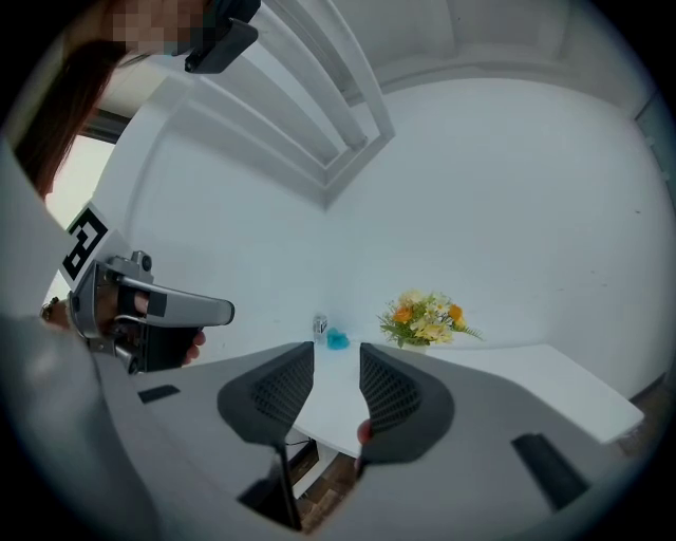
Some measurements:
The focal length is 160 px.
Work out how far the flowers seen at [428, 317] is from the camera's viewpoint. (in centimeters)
28.5 centimeters
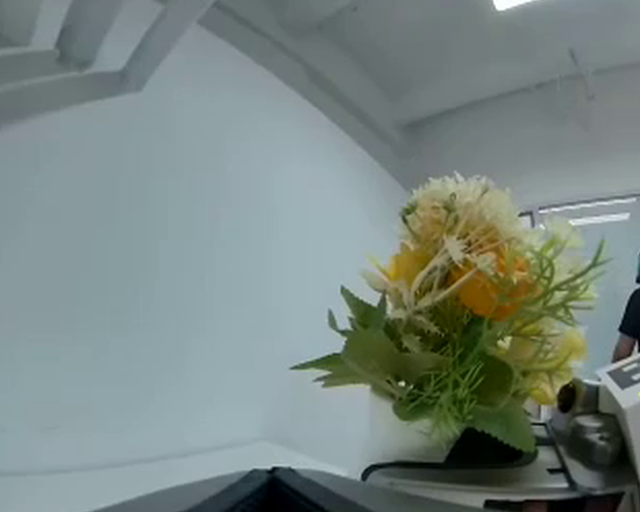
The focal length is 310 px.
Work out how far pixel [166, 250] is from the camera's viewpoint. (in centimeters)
96.0 centimeters
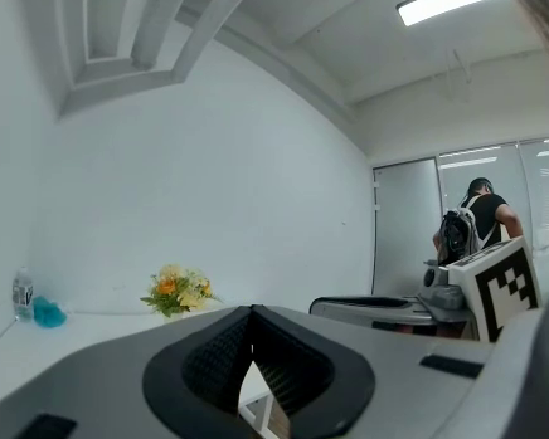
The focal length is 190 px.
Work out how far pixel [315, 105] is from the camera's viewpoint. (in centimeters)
200.7 centimeters
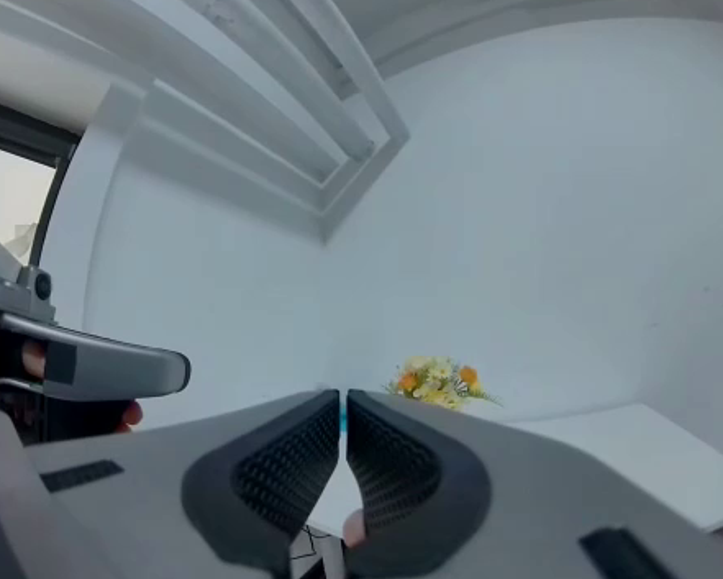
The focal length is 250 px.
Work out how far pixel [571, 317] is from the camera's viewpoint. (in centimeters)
68.4 centimeters
